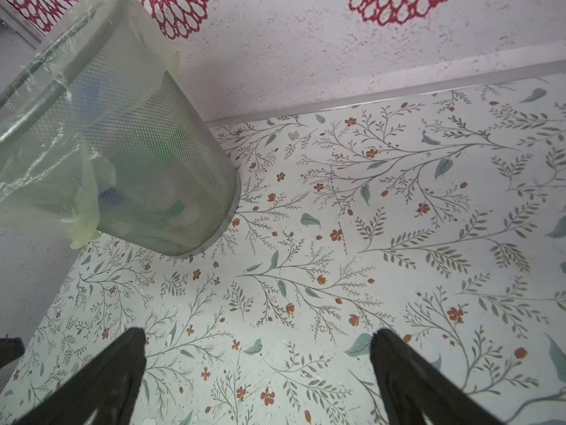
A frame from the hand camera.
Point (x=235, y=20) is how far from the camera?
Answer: Estimated at 40.3 cm.
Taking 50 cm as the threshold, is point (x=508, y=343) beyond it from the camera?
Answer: no
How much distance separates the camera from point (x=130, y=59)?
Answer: Roughly 22.4 cm.
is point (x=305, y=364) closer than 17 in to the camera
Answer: yes
